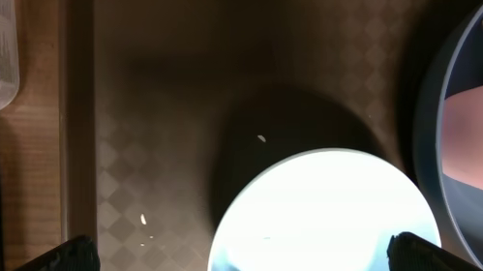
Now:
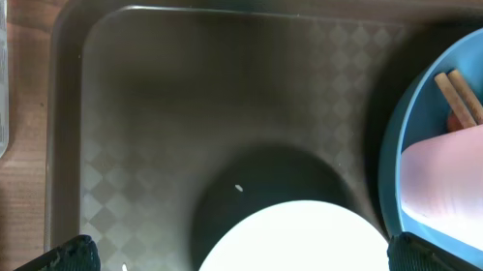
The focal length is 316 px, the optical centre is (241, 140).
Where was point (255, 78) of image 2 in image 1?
[281, 20]
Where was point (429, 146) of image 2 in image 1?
[471, 97]
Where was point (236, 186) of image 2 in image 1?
[259, 136]
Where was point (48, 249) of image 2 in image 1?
[65, 195]
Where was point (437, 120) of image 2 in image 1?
[482, 69]
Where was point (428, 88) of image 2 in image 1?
[475, 33]
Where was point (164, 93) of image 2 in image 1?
[182, 35]
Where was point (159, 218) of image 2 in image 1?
[178, 168]
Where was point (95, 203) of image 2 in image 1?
[111, 151]
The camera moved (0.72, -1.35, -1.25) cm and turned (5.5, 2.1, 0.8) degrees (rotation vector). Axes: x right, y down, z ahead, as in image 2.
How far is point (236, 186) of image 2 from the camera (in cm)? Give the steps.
In image 1: (259, 136)
Lens distortion: small
Without the rotation = (259, 136) rotated by (-5.5, -2.1, -0.8) degrees = (248, 166)
Parallax in y = 166 - 186 = -20 px
Pixels from centre = 166 - 140 = 26 px
Depth = (focal length * move down - pixels from centre * move ahead) / parallax = (316 * (-1.35) - 26 * (-1.25)) / (-20) = (-426.6 - (-32.5)) / (-20) = -394.1 / (-20) = 19.7 cm
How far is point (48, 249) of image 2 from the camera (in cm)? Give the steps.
In image 1: (65, 195)
Lens distortion: small
Without the rotation = (65, 195) rotated by (-5.5, -2.1, -0.8) degrees = (46, 231)
Parallax in y = 231 - 249 = -18 px
Pixels from centre = 231 - 140 = 91 px
Depth = (focal length * move down - pixels from centre * move ahead) / parallax = (316 * (-1.35) - 91 * (-1.25)) / (-18) = (-426.6 - (-113.75)) / (-18) = -312.85 / (-18) = 17.4 cm
